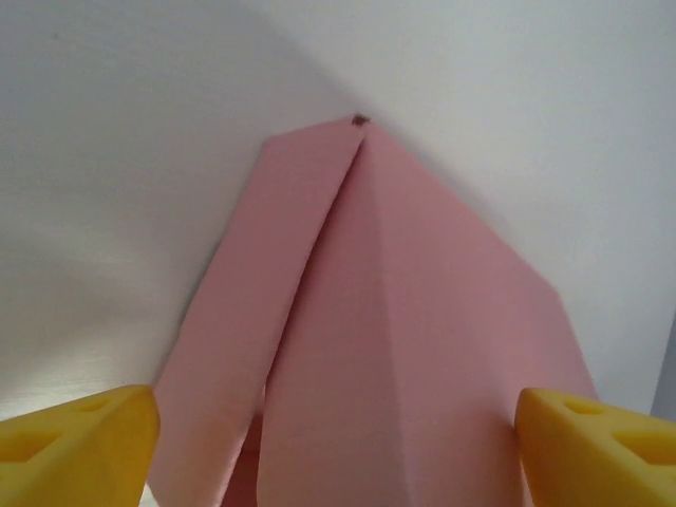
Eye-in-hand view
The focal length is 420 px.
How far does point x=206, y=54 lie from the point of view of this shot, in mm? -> 117 millimeters
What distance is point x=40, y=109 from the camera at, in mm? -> 95 millimeters
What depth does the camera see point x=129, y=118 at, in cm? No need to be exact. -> 11 centimeters
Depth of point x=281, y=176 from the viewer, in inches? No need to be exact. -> 5 inches
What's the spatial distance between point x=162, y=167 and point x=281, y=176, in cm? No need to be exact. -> 3 centimeters
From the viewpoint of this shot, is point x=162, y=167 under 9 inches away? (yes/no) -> yes
